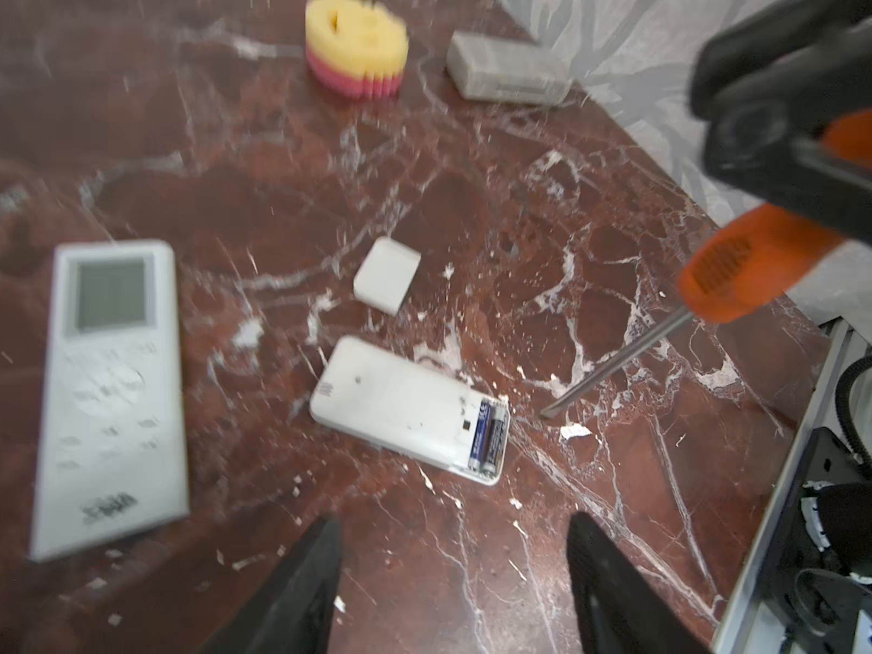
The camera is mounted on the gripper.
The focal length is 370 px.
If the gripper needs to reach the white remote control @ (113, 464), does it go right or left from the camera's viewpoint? Left.
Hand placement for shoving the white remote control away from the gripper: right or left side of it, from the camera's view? Right.
